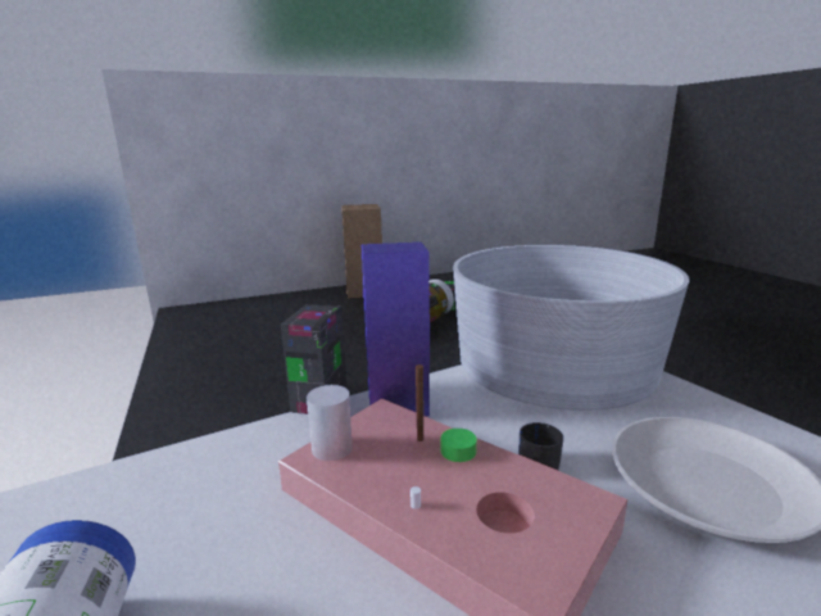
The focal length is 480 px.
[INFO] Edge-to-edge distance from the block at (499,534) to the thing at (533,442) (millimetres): 14
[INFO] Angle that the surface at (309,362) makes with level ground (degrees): 90
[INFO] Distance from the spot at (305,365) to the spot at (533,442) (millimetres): 204
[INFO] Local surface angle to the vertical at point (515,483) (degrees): 90
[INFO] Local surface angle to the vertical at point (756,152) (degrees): 0
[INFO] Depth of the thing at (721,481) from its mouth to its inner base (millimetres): 14
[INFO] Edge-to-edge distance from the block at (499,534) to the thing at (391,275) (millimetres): 4
